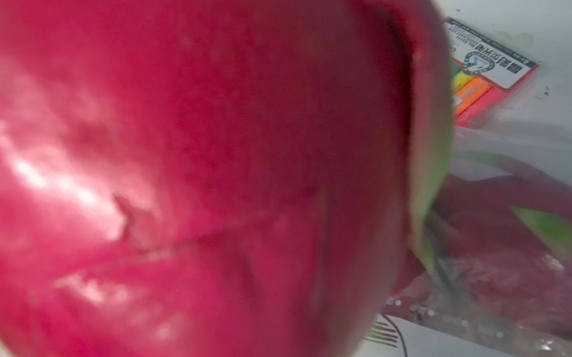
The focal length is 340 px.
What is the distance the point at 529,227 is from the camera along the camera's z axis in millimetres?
219

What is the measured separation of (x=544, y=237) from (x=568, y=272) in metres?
0.019

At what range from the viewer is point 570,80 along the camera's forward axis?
13.90 inches

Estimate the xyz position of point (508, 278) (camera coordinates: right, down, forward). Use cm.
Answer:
(11.9, 5.1, 21.3)

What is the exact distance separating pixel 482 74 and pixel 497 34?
65mm

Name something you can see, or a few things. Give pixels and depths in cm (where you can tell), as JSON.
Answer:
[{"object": "pink dragon fruit", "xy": [159, 129]}, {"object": "marker pack", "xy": [488, 76], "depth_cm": 35.0}]

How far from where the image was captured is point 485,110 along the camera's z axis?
0.340 m

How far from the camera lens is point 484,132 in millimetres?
342

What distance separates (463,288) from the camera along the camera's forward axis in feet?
0.709

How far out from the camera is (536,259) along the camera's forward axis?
212mm

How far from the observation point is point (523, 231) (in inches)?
8.59

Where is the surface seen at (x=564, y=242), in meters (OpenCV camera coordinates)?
(0.146, 0.032, 0.212)

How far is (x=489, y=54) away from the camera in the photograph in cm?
35.9
